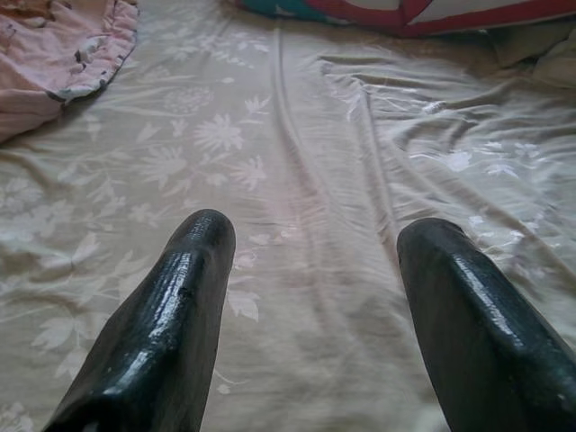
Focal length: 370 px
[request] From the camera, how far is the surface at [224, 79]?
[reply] 700 millimeters
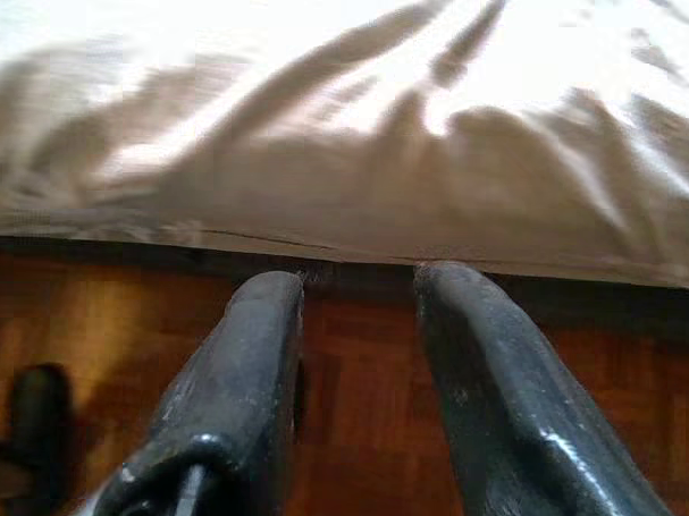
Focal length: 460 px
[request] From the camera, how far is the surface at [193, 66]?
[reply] 274 millimeters
